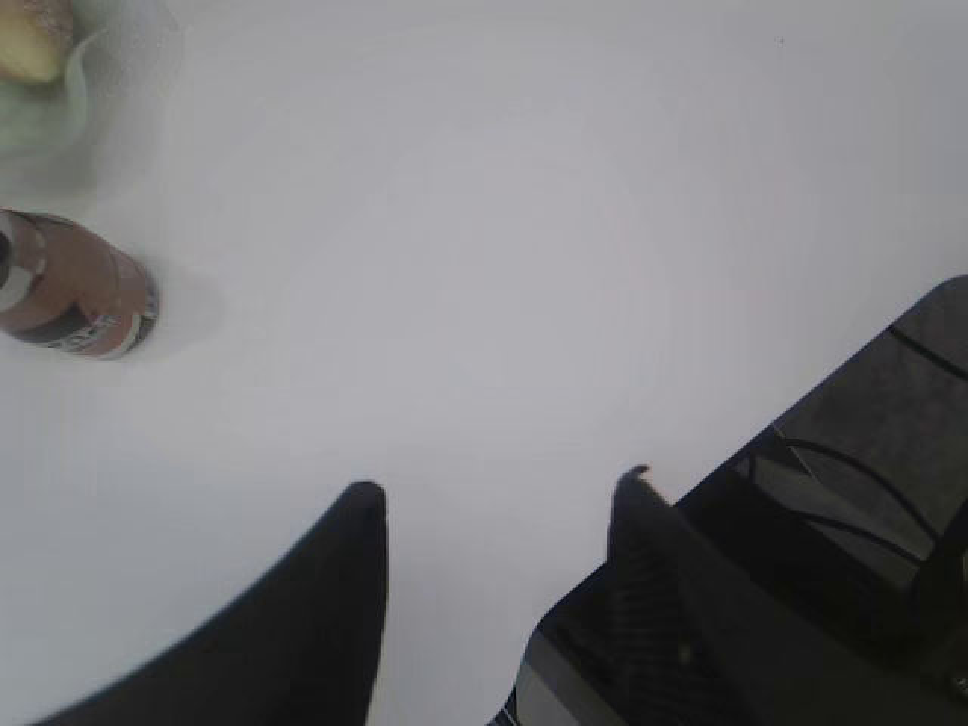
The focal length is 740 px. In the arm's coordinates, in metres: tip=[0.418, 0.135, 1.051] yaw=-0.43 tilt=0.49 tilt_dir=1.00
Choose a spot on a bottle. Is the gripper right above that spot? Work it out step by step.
Bottle: pixel (76, 295)
Going straight down, the gripper lands at: (450, 455)
Gap right in the image ≈ -0.165 m
Gap up in the image ≈ 0.070 m
Image right, in the arm's axes = (cos(yaw), sin(yaw)) = (cos(-0.43), sin(-0.43)) = (0.909, -0.417)
Image up, in the arm's axes = (-sin(yaw), cos(yaw)) = (0.417, 0.909)
Move = gap right × image right + gap up × image up = -0.165 × (0.909, -0.417) + 0.070 × (0.417, 0.909) = (-0.121, 0.132) m
Goal = tip + move = (0.418, 0.135) + (-0.121, 0.132) = (0.297, 0.267) m
Distance to move = √((-0.121)² + 0.132²) = 0.179 m
Lined up (within 0.02 m)? 0.179 ≥ 0.02, so no
